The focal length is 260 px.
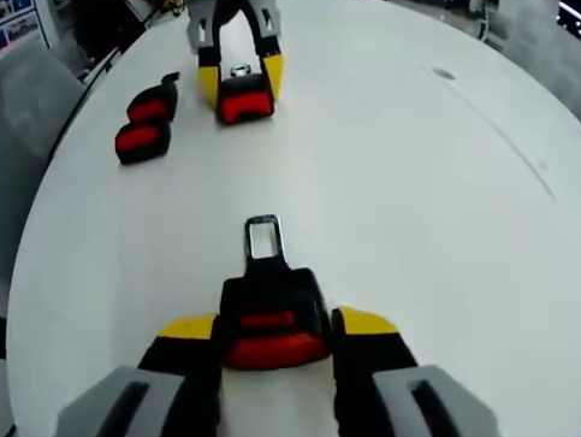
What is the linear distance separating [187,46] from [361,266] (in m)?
0.532

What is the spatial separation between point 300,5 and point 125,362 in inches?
37.88

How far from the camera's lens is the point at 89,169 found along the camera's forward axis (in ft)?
0.661

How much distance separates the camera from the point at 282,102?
0.795ft

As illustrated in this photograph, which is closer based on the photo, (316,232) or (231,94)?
(316,232)

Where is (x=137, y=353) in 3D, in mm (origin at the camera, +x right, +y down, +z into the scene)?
(-87, 82, 114)

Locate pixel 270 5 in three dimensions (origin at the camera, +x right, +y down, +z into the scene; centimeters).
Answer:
(-1.5, -21.2, 18.7)

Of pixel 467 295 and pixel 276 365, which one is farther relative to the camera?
pixel 467 295

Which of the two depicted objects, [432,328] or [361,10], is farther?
[361,10]

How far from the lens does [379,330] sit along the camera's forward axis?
86 millimetres

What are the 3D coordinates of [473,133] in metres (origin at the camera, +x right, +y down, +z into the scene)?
(0.210, -0.090, 0.219)

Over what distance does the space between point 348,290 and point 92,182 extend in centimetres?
24.3

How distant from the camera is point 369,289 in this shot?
0.449 feet

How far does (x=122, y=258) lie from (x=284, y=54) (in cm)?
35.0

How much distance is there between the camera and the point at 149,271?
0.471 ft

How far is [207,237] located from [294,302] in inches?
3.04

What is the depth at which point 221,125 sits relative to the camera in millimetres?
224

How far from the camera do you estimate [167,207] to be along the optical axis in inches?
6.75

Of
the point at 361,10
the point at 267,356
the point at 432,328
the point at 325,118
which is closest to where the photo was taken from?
the point at 267,356

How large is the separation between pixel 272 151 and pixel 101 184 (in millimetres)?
164

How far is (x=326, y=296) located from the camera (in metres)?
0.136

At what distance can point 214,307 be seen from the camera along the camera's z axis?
133 millimetres

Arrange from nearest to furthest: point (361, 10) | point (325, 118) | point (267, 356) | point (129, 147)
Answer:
point (267, 356)
point (129, 147)
point (325, 118)
point (361, 10)
